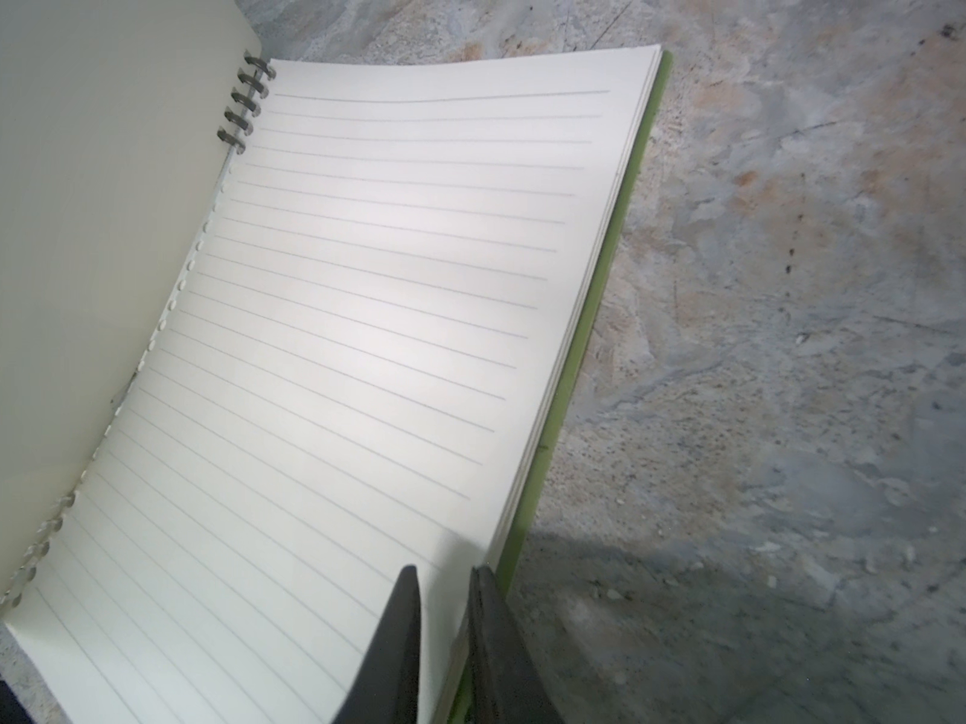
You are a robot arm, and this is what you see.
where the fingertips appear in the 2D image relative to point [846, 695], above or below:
above
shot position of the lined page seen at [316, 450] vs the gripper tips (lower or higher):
higher
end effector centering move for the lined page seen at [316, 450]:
4.0 cm to the left, then 0.4 cm up
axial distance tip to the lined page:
4.3 cm
